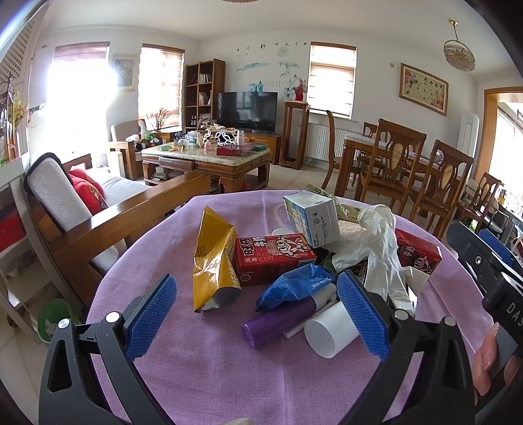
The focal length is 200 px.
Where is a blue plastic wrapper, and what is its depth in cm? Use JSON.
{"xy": [295, 285], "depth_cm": 18.5}
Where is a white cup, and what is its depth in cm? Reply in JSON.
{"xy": [331, 331], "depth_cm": 14.4}
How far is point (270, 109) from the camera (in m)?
3.189
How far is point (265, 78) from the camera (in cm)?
321.0
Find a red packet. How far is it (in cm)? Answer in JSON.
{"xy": [262, 259], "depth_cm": 21.3}
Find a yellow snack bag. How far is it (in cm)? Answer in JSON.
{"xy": [216, 286], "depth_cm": 17.7}
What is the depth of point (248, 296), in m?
0.214
